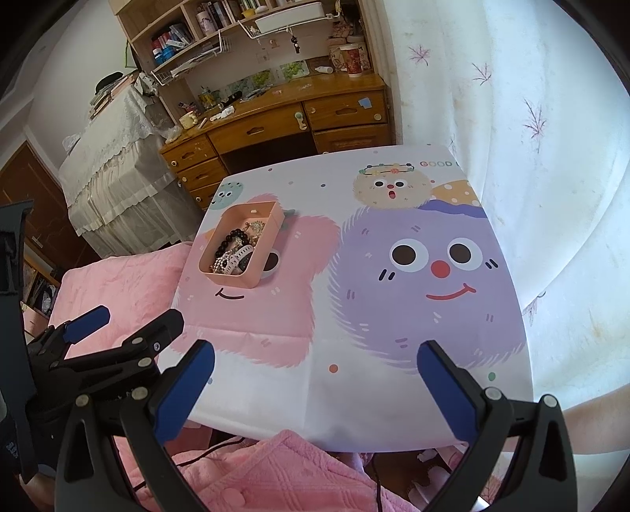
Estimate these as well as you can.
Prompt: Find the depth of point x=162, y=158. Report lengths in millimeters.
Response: Roughly 1129 millimeters.

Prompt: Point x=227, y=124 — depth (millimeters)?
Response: Roughly 914 millimeters.

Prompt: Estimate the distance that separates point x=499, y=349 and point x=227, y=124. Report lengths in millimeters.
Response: Roughly 1230 millimeters.

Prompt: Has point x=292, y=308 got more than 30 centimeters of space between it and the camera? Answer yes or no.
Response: Yes.

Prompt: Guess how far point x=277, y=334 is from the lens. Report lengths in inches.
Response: Roughly 14.6 inches.

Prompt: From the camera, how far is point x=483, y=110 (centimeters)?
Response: Roughly 28.1 centimeters.

